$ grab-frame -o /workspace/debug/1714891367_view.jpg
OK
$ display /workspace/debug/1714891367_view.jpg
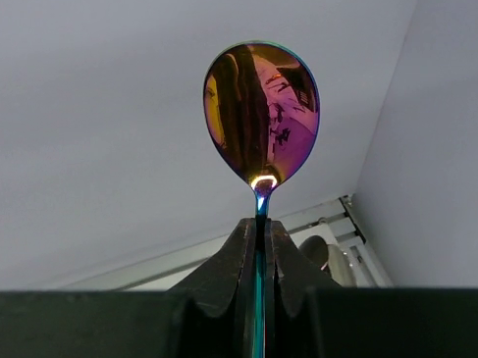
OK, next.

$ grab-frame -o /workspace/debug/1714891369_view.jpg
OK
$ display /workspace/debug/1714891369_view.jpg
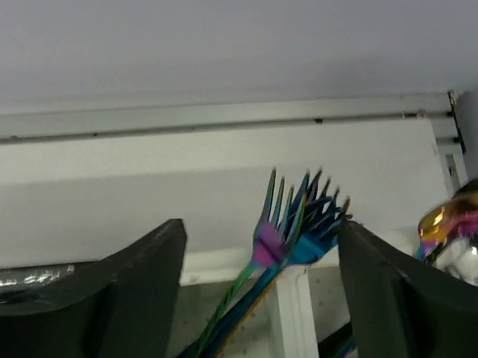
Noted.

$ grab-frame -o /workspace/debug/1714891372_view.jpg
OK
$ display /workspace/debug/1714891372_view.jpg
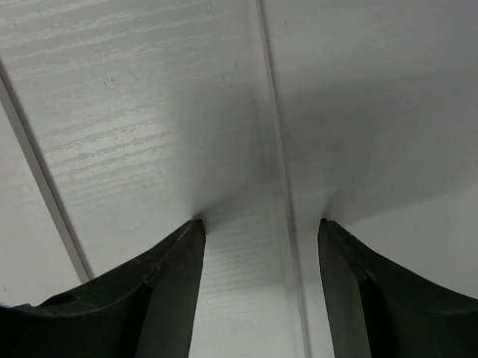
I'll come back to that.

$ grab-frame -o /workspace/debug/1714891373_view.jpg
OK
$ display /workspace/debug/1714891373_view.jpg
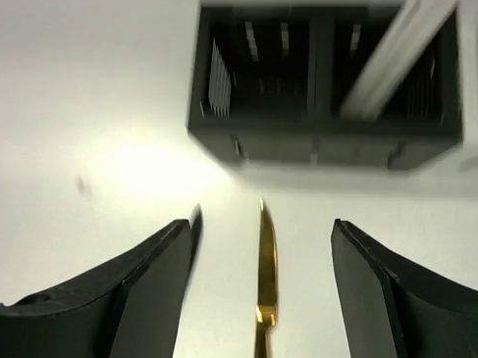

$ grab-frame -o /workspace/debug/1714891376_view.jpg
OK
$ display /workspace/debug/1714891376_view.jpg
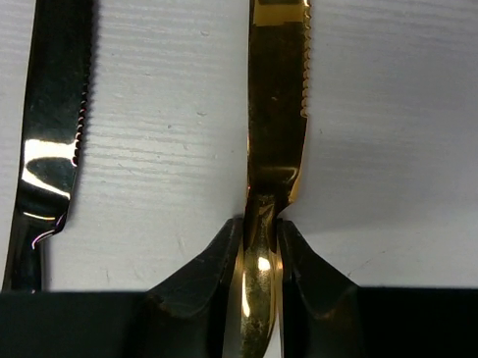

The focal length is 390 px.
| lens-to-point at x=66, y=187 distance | 6 inches |
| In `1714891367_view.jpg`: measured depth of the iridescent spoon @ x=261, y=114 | 5 inches |
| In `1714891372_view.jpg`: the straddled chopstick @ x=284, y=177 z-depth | 5 inches |
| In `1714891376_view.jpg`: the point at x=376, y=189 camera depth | 5 inches |
